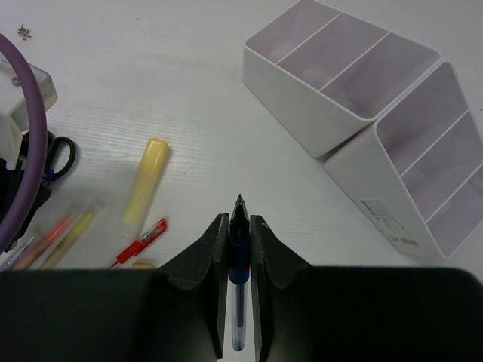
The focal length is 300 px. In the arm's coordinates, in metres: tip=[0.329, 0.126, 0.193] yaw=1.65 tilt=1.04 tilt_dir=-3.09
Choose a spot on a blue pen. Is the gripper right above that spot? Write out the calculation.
Blue pen: at (238, 237)
Where the gripper would land: (239, 221)
Gap right in the picture ≈ -0.001 m
Gap up in the picture ≈ -0.007 m
Picture right, in the arm's axes = (cos(yaw), sin(yaw)) = (cos(1.65), sin(1.65)) = (-0.079, 0.997)
Picture up, in the arm's axes = (-sin(yaw), cos(yaw)) = (-0.997, -0.079)
Move = gap right × picture right + gap up × picture up = -0.001 × (-0.079, 0.997) + (-0.007) × (-0.997, -0.079) = (0.007, 0.000) m
Goal = tip + move = (0.329, 0.126) + (0.007, 0.000) = (0.336, 0.126) m
Distance to move = √(0.007² + 0.000²) = 0.007 m
Lined up (within 0.02 m)? 0.007 < 0.02, so yes
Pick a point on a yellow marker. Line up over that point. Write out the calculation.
Yellow marker: at (156, 150)
Where the gripper would land: (239, 221)
Gap right in the picture ≈ -0.085 m
Gap up in the picture ≈ 0.087 m
Picture right, in the arm's axes = (cos(yaw), sin(yaw)) = (cos(1.65), sin(1.65)) = (-0.079, 0.997)
Picture up, in the arm's axes = (-sin(yaw), cos(yaw)) = (-0.997, -0.079)
Move = gap right × picture right + gap up × picture up = -0.085 × (-0.079, 0.997) + 0.087 × (-0.997, -0.079) = (-0.080, -0.092) m
Goal = tip + move = (0.329, 0.126) + (-0.080, -0.092) = (0.249, 0.034) m
Distance to move = √((-0.080)² + (-0.092)²) = 0.122 m
Already lined up (within 0.02 m)? 0.122 ≥ 0.02, so no
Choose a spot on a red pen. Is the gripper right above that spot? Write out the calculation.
Red pen: at (139, 244)
Where the gripper would land: (239, 221)
Gap right in the picture ≈ -0.100 m
Gap up in the picture ≈ -0.016 m
Picture right, in the arm's axes = (cos(yaw), sin(yaw)) = (cos(1.65), sin(1.65)) = (-0.079, 0.997)
Picture up, in the arm's axes = (-sin(yaw), cos(yaw)) = (-0.997, -0.079)
Move = gap right × picture right + gap up × picture up = -0.100 × (-0.079, 0.997) + (-0.016) × (-0.997, -0.079) = (0.024, -0.098) m
Goal = tip + move = (0.329, 0.126) + (0.024, -0.098) = (0.353, 0.028) m
Distance to move = √(0.024² + (-0.098)²) = 0.101 m
Lined up (within 0.02 m)? 0.101 ≥ 0.02, so no
